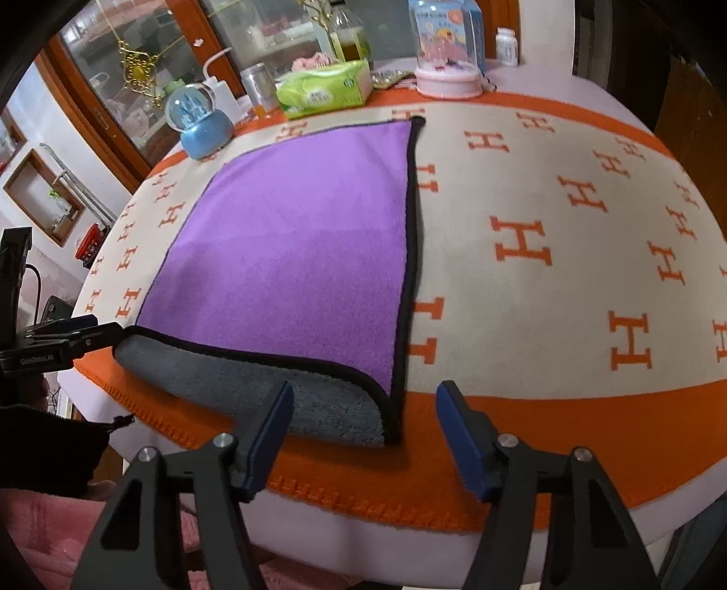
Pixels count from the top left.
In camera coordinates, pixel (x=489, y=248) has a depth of nineteen centimetres.
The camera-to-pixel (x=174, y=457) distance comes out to six centimetres.
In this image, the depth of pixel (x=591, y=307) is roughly fifteen centimetres.
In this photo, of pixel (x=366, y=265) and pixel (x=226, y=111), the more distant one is pixel (x=226, y=111).
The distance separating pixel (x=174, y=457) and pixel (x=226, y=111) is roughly sixty-seven centimetres.
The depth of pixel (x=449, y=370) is sixteen centimetres.
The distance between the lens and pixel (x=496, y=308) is seventeen centimetres.
